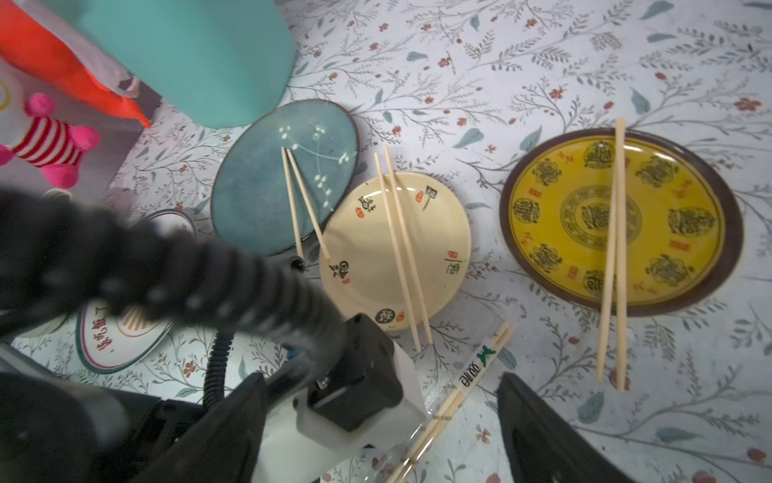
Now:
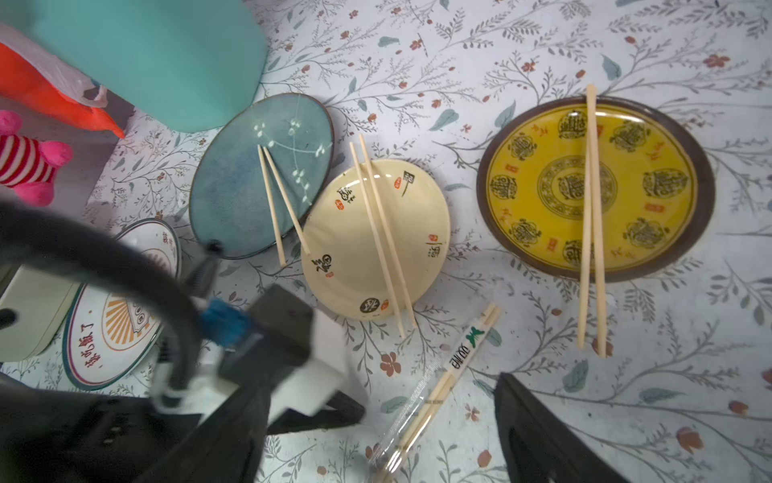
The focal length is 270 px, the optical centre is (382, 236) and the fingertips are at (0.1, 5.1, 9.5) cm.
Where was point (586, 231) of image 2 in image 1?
[609, 263]
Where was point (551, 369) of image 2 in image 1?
[566, 398]
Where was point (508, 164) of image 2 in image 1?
[532, 188]
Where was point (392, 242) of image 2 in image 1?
[411, 255]
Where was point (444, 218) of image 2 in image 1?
[465, 236]
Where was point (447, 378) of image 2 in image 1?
[456, 394]
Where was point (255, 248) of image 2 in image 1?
[274, 248]
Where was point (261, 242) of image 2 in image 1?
[280, 243]
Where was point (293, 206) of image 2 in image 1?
[314, 210]
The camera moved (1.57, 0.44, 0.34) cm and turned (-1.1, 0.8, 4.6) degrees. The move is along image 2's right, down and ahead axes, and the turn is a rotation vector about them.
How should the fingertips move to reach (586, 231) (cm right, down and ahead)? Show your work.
Same point in image 1: (609, 263)
Lens distortion: small
With the camera's turn undone = (609, 263) rotated by (1.1, -0.8, -4.6) degrees = (604, 240)
Parallax in x = 604 − 586 = 18 px
Pixels from centre = 604 − 382 = 222 px
Depth = (focal length × move right − pixels from centre × move ahead) / parallax = (270 × 1.57 − 222 × 0.34) / 18 = (423.9 − 75.48) / 18 = 348.42 / 18 = 19.4 cm
Right of the camera = (x − centre x) × depth / focal length = (586 − 382) × 19.4 / 270 = 14.7 cm
Down from the camera = (y − centre y) × depth / focal length = (231 − 236) × 19.4 / 270 = -0.4 cm
Offset = (right, down, depth) − fingertips = (14.7, -0.4, 19.4) − (0.1, 5.1, 9.5) = (14.6, -5.5, 9.9) cm
Would closing now pinch that exact spot? no
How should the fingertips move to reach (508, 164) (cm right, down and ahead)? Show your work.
Same point in image 1: (532, 188)
Lens distortion: small
With the camera's turn undone = (532, 188) rotated by (1.1, -0.8, -4.6) degrees = (523, 171)
Parallax in x = 523 − 508 = 15 px
Pixels from centre = 523 − 382 = 141 px
Depth = (focal length × move right − pixels from centre × move ahead) / parallax = (270 × 1.57 − 141 × 0.34) / 15 = (423.9 − 47.94) / 15 = 375.96 / 15 = 25.1 cm
Right of the camera ≈ 11.7 cm
Down from the camera ≈ -6.3 cm
Offset = (right, down, depth) − fingertips = (11.7, -6.3, 25.1) − (0.1, 5.1, 9.5) = (11.6, -11.4, 15.6) cm
Would closing now pinch that exact spot? no
